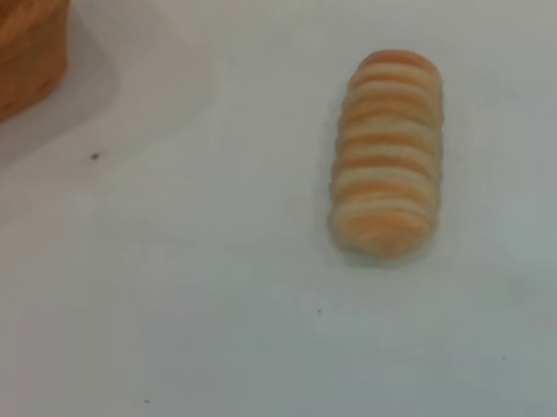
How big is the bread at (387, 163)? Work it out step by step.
Physical span ≈ 13.4 cm
Opposite edges: (379, 260), (397, 50)
Span in pixels = √((397 - 379)² + (260 - 50)²) = 211 px
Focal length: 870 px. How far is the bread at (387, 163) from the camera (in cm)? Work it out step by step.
Distance = focal length · physical span / span in pixels = 870 · 13.4 / 211 = 55.3 cm
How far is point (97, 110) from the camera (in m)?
0.567
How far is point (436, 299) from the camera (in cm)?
50.0
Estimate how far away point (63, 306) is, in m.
0.491
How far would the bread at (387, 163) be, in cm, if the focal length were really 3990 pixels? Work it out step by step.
Distance = focal length · physical span / span in pixels = 3990 · 13.4 / 211 = 253.4 cm
